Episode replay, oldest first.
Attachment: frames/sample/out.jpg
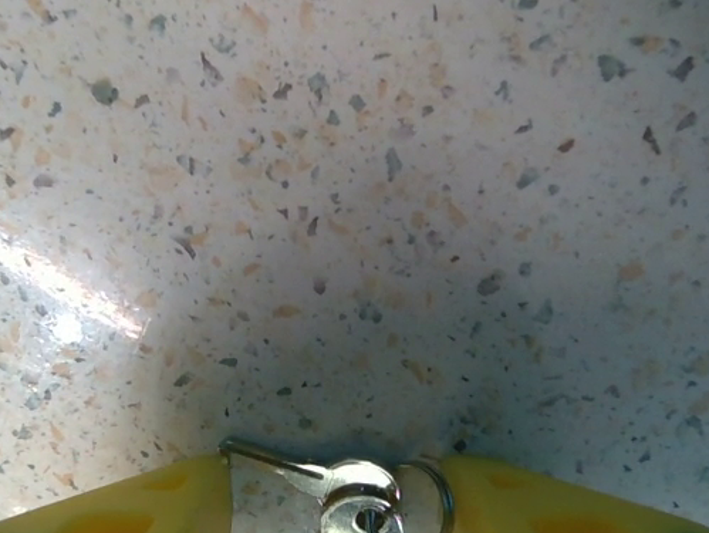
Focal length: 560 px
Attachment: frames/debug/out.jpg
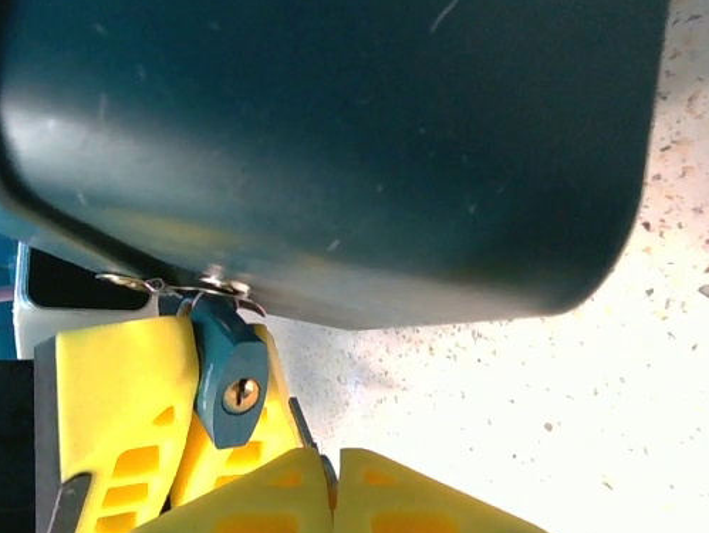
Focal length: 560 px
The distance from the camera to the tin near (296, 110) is 2 inches.
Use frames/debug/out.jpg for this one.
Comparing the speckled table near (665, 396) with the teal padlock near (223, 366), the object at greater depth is the speckled table.
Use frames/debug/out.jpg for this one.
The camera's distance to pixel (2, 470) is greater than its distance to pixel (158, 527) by 3 inches.
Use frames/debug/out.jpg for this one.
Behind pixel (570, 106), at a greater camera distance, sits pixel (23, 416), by 4 inches.
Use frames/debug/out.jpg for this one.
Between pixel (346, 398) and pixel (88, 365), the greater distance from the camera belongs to pixel (346, 398).
